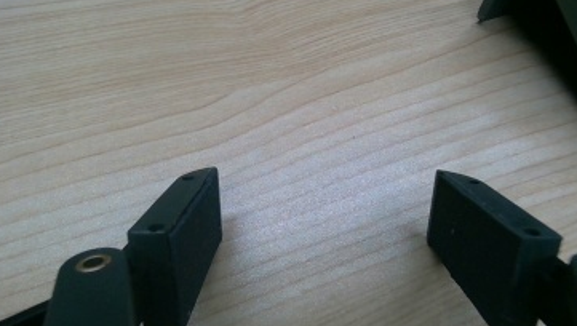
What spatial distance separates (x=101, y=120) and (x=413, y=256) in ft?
0.391

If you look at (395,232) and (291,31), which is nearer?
(395,232)

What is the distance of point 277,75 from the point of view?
0.468ft

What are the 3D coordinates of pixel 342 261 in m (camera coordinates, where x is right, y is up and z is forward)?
(0.016, -0.030, 0.103)

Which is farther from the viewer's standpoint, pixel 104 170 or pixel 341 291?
pixel 104 170

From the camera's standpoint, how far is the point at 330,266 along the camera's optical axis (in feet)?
0.336

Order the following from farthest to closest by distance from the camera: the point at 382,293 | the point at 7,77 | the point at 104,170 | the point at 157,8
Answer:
1. the point at 157,8
2. the point at 7,77
3. the point at 104,170
4. the point at 382,293

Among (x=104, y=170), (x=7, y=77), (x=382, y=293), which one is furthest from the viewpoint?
(x=7, y=77)

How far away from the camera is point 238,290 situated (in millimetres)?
99

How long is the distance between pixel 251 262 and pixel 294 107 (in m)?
0.061

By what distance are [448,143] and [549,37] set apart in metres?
0.081

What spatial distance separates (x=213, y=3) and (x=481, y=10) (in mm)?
124

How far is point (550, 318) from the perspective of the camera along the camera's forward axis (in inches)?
2.39

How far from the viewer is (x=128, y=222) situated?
109 mm

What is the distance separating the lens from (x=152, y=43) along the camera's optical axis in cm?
15.2

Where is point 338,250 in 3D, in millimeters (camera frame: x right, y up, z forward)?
(15, -27, 105)

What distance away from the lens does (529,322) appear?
0.065 m

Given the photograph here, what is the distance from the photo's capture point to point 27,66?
145 mm

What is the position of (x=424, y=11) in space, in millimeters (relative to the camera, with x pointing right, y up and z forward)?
(64, 71, 164)

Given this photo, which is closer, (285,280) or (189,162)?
(285,280)

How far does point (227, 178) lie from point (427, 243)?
0.068 meters

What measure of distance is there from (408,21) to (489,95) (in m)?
0.051

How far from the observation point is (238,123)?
130 mm
